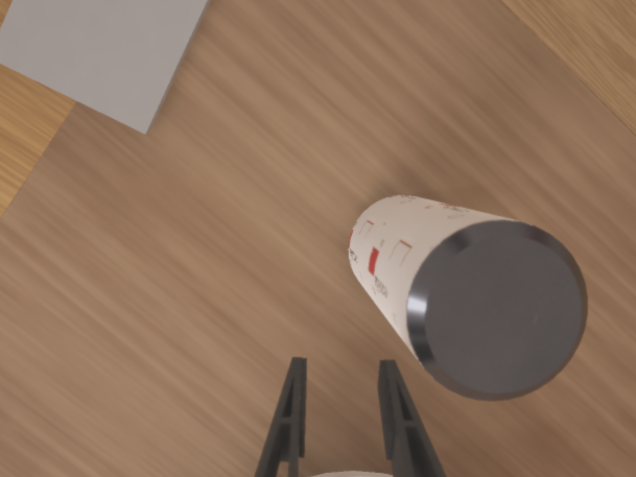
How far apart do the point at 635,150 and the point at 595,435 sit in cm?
15.3

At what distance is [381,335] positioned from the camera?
0.988 feet

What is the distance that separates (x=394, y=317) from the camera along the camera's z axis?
0.611 feet

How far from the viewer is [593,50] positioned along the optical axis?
43.18 inches

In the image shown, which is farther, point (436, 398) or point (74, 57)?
point (436, 398)

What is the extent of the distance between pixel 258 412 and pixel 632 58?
1.10m

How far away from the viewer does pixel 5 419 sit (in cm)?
29.1

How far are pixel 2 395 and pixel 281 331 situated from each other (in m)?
0.14

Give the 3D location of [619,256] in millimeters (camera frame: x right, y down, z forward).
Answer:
(157, 9, 306)

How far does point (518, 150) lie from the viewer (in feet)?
0.97

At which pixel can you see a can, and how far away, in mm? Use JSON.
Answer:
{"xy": [472, 293], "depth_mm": 162}

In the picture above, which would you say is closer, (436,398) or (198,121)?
(198,121)

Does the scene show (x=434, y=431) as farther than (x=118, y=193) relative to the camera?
Yes

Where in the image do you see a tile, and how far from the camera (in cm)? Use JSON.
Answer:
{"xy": [103, 43], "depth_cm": 26.5}

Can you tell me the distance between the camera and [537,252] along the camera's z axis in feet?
0.53

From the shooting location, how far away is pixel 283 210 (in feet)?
0.95

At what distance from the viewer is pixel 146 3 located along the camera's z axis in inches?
10.42

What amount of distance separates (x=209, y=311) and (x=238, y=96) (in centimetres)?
10.7

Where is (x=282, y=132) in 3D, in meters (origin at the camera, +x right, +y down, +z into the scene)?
(-0.017, -0.052, 0.284)
